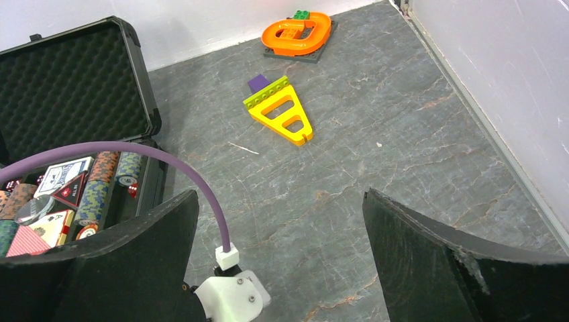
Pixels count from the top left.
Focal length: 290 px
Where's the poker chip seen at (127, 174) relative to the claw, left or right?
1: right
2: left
2: left

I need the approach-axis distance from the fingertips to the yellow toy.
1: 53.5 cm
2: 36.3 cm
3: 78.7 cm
2: 36.3 cm

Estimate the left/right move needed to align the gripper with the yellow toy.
0.5 cm left.

